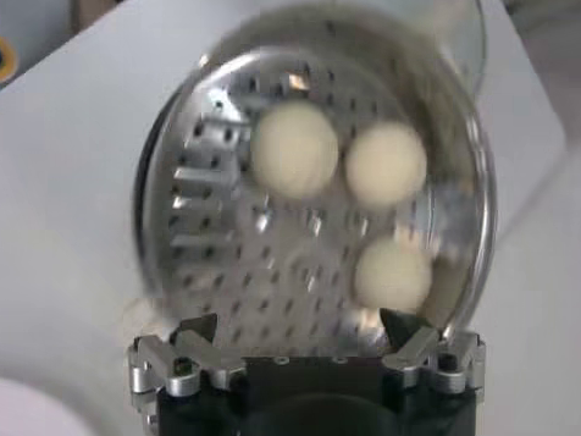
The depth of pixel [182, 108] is 0.291 m.
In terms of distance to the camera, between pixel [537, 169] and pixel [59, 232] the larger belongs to pixel [537, 169].
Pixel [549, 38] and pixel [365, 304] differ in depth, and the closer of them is pixel [365, 304].
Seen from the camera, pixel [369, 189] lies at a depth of 0.355 m.
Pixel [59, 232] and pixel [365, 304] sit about 0.315 m from each other.
